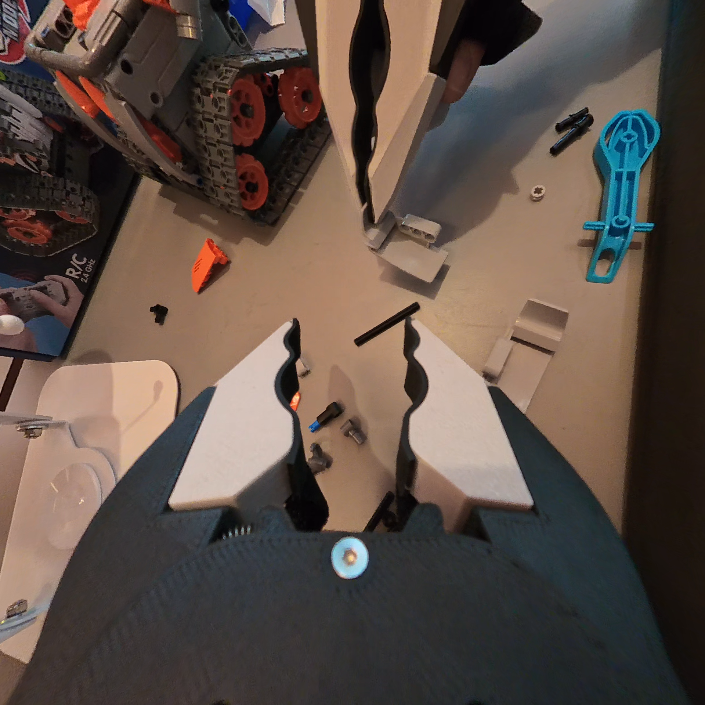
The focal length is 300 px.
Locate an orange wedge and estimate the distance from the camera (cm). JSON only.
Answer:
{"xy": [208, 263], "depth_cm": 23.3}

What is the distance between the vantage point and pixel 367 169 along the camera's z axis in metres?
0.14

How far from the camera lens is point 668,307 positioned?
0.13 m

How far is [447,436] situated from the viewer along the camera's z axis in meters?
0.07

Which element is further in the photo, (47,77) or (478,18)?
(47,77)

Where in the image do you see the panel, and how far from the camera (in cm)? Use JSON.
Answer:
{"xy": [412, 253], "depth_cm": 17.5}

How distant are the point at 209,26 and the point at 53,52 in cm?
8.3

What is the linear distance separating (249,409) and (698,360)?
7.01 inches

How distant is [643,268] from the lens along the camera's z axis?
151mm

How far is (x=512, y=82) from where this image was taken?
0.644 ft

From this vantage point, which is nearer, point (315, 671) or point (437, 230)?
point (315, 671)

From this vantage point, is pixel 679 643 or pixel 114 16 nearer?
pixel 679 643

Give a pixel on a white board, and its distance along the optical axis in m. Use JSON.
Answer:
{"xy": [107, 400], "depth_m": 0.250}

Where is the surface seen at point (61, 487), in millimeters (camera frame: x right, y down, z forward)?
(-231, 107, 235)

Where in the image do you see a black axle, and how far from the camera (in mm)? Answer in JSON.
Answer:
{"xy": [385, 324], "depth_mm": 186}

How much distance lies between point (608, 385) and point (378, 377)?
117 mm

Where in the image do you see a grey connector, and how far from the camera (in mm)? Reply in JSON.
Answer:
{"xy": [353, 431], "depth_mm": 177}

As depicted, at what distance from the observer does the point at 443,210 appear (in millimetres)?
194

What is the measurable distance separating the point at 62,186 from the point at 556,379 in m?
0.40

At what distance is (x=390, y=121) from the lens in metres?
0.13

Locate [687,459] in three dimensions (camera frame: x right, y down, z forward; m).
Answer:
(0.135, 0.043, 0.119)

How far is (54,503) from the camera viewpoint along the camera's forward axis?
234mm
